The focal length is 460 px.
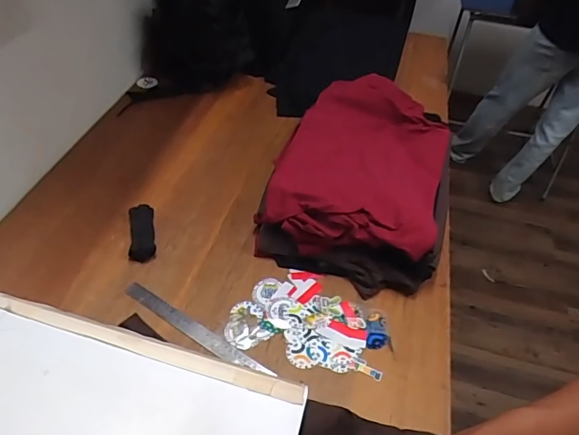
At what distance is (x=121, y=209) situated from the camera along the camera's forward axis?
0.97 metres

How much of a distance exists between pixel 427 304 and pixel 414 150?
0.40 meters

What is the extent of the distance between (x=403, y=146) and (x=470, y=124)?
1.35 meters

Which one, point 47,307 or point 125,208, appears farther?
point 125,208

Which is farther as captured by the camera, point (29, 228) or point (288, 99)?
point (288, 99)

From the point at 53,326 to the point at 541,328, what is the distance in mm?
1762

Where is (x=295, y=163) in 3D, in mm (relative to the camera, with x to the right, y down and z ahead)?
(12, -113, 958)

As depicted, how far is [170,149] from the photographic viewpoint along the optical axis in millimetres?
1103

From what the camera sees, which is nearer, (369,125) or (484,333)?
(369,125)

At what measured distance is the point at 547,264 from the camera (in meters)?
2.02

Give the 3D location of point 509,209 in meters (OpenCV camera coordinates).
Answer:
(1.062, -0.039, 2.193)

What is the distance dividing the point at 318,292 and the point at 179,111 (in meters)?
0.64

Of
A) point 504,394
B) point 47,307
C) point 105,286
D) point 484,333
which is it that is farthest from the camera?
point 484,333

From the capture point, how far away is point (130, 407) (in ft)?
1.70

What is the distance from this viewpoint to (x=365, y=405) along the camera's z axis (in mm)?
712

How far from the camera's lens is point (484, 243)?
6.725 ft

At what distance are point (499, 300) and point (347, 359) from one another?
4.306ft

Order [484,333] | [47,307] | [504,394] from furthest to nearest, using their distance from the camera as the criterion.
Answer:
[484,333]
[504,394]
[47,307]

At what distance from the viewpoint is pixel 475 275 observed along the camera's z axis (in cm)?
191.9

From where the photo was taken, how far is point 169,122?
45.21 inches

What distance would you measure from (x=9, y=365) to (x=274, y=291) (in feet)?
1.42

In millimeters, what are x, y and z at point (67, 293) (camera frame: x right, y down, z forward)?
(-401, 138, 823)

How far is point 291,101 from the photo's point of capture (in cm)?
128.5
